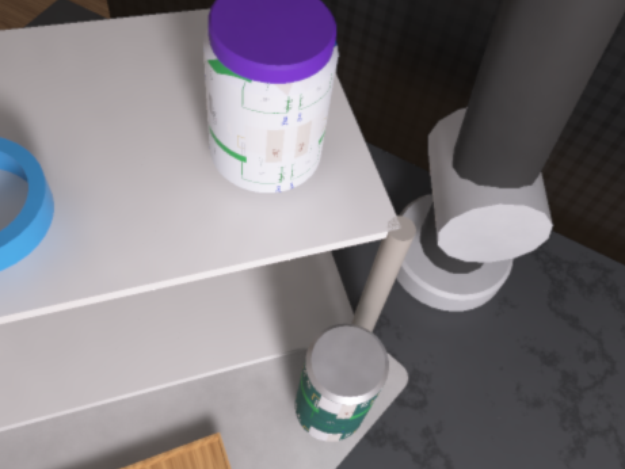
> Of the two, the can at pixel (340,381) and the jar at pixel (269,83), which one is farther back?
can
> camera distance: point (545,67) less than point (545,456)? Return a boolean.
True
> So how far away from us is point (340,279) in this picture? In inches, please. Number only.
26.6
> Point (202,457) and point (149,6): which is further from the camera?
point (149,6)
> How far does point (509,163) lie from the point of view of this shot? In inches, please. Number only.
19.8
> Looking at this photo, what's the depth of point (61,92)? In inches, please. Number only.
20.2
